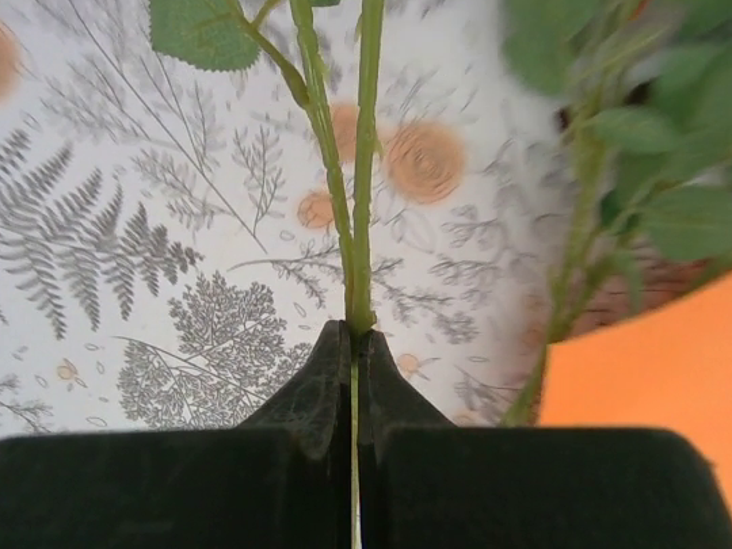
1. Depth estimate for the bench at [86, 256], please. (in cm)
Roughly 26.5 centimeters.
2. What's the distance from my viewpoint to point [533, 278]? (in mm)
Roughly 274 millimeters.
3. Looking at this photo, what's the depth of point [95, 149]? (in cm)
Roughly 25.3 centimeters.
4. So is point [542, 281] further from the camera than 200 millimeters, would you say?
Yes.
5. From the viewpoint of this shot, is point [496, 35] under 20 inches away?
Yes.
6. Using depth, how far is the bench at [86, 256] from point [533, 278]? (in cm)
Roughly 22.9 centimeters.
